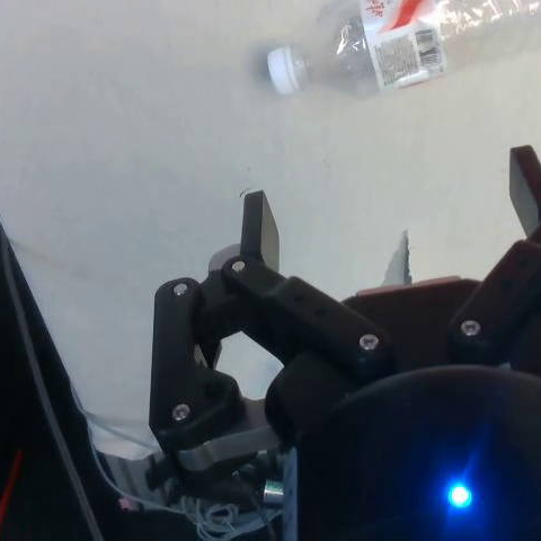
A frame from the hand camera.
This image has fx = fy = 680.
Input: From where this photo was taken, how far away is the bottle, in m?
Output: about 0.456 metres
Input: What width must the gripper clear to close on the white cap, in m?
Output: about 0.023 metres
Input: How far away does the label at (401, 28) sit from the point where this was shot, in m?
Output: about 0.447 metres
Input: Please estimate how far the white cap at (286, 76) lies from the bottle at (369, 47). In m, please.
Output: about 0.063 metres
